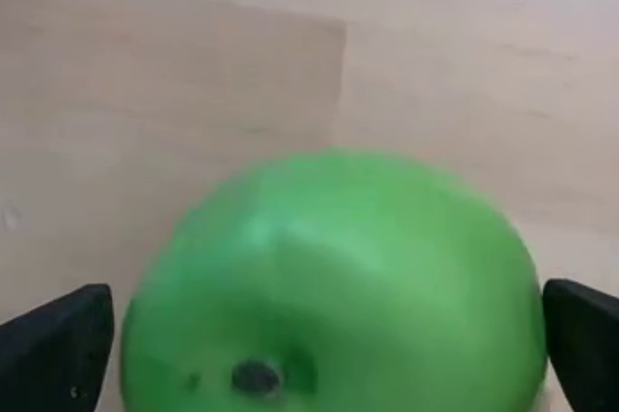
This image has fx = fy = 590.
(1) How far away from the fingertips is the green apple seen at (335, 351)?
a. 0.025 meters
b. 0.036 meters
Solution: a
